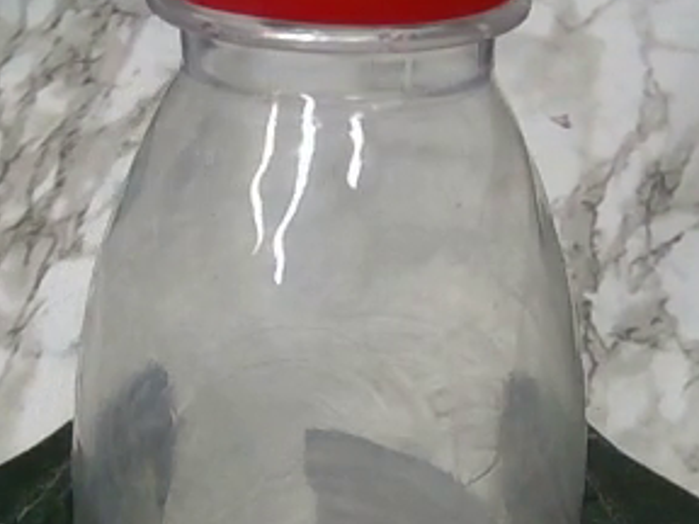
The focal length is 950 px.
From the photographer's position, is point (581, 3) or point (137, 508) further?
point (581, 3)

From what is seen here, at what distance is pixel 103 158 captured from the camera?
1.340 feet

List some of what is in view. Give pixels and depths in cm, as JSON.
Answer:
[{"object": "bottle", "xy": [326, 418], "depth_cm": 8.2}]

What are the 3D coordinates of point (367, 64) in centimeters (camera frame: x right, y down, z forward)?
(0.1, -1.5, 7.5)

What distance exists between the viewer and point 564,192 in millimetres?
384

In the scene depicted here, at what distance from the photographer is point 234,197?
8.1 centimetres

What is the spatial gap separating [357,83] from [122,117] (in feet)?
1.179

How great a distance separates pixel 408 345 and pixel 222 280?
1.7 cm

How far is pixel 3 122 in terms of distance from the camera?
16.61 inches

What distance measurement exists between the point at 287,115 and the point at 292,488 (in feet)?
0.106

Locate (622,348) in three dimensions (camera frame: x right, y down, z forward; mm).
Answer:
(102, 32, 350)

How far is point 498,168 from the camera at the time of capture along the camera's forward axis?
0.278 feet

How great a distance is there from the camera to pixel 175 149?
8.5cm

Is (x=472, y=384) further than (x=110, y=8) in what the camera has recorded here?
No

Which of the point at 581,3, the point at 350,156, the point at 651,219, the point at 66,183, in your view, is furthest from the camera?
the point at 581,3

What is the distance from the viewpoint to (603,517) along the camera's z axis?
3.55 inches

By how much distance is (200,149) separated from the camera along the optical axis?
3.26 inches
